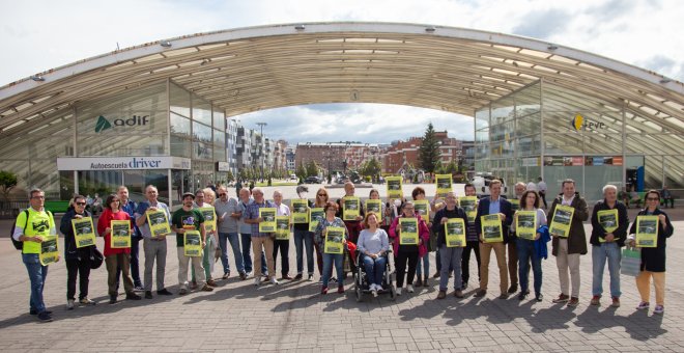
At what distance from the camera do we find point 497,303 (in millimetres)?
7098

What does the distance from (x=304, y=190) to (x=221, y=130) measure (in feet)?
94.1

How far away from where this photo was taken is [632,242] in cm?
660

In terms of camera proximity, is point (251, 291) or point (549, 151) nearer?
point (251, 291)

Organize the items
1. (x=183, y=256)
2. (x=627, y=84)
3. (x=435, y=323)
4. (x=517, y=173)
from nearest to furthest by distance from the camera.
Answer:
(x=435, y=323) < (x=183, y=256) < (x=627, y=84) < (x=517, y=173)

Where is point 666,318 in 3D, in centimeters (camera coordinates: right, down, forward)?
(417, 182, 623)

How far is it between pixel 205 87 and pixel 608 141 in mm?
23198

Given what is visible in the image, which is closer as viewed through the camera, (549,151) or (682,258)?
(682,258)

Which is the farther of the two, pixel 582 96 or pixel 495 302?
pixel 582 96

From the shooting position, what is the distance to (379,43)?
70.9 ft

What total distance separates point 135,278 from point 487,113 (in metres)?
31.7

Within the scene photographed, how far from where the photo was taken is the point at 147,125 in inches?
974

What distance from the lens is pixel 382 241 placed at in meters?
7.66

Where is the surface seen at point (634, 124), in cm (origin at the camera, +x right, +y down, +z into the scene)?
(1586, -283, 2627)

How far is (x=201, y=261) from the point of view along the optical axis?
828 cm

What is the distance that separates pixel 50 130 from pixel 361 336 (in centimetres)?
2537

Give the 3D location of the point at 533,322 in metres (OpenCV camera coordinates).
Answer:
(2.43, 1.85, 6.17)

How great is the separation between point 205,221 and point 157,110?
18913mm

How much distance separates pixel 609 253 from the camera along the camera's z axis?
22.4 feet

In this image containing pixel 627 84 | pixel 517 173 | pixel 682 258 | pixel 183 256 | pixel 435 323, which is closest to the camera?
pixel 435 323

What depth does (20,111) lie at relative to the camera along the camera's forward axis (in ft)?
75.3

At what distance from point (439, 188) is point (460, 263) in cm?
386

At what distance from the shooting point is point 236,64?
24578mm
